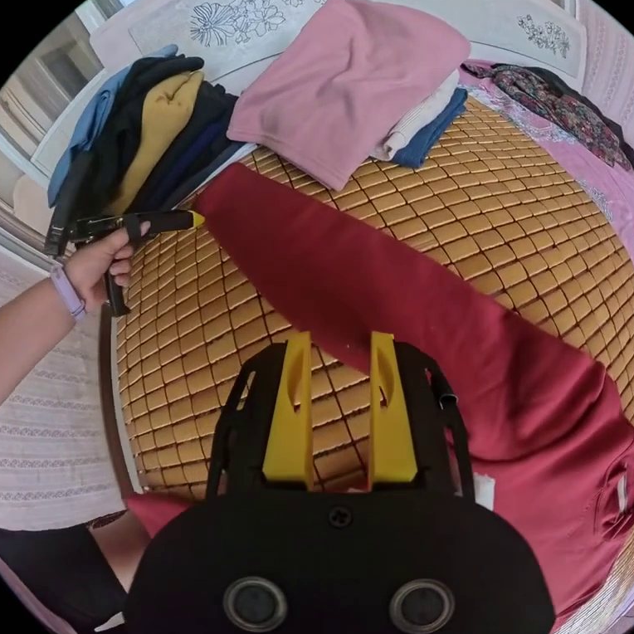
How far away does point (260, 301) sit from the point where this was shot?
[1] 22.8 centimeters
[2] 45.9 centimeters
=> [1]
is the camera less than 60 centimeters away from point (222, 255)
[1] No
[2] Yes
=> [2]
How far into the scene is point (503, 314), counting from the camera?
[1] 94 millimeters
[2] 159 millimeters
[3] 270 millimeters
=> [2]
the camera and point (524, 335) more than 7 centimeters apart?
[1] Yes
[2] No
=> [1]
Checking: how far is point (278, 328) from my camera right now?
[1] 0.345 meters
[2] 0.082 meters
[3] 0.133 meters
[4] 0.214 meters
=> [4]
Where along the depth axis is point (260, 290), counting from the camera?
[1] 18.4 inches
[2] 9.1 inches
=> [2]
